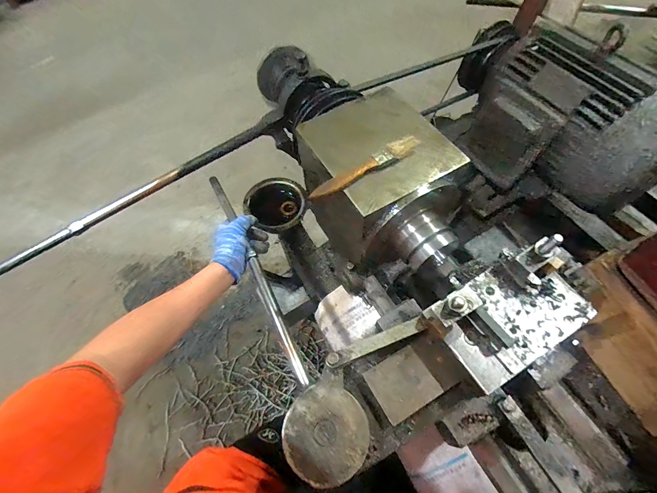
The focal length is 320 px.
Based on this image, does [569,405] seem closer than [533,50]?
Yes

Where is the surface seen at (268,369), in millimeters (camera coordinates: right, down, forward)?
(-232, 479, 1235)

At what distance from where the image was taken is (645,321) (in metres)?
0.433

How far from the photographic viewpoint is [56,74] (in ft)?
0.904

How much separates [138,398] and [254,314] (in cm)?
53.4

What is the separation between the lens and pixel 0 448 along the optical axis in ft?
0.642

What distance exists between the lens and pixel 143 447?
117.1cm

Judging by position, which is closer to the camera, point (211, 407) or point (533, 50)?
point (533, 50)

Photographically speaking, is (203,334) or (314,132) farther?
(203,334)

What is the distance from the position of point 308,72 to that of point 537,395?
58.4 centimetres

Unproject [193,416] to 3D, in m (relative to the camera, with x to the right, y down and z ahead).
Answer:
(-0.504, 0.638, 1.186)

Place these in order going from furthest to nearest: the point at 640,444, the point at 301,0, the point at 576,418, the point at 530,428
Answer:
the point at 301,0, the point at 640,444, the point at 576,418, the point at 530,428

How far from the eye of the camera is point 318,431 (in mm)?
366

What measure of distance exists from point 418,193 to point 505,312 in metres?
0.186

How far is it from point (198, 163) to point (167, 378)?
106.9cm

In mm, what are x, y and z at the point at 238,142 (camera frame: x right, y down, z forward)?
(-153, -176, 537)

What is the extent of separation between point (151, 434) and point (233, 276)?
108.8 cm

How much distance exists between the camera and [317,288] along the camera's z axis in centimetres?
66.7

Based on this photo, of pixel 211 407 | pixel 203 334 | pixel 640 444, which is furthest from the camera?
pixel 203 334

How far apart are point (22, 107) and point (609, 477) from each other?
2.351 ft

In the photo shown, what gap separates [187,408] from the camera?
1.203 meters

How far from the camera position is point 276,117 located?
1.737 ft

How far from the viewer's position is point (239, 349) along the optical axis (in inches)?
50.69
